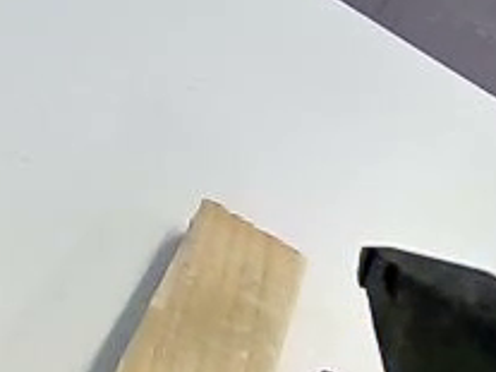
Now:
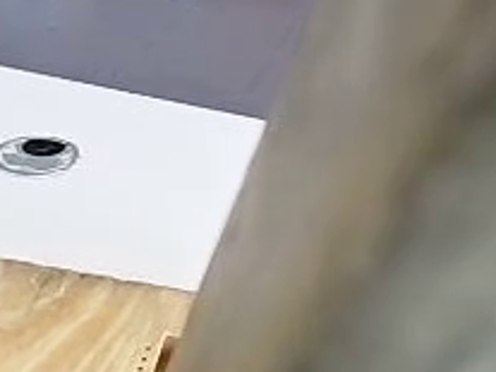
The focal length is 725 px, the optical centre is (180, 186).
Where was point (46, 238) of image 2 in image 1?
out of view
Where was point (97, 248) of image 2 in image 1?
out of view
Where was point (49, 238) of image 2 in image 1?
out of view
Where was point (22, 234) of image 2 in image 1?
out of view
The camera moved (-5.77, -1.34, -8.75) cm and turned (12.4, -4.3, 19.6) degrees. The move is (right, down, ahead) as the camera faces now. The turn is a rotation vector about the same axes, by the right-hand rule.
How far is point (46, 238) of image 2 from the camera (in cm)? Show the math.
Same point in image 1: out of view, so can't triangulate
Depth by eye: about 36.6 cm
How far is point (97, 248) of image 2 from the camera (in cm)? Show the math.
Same point in image 1: out of view, so can't triangulate
Depth by eye: about 36.2 cm
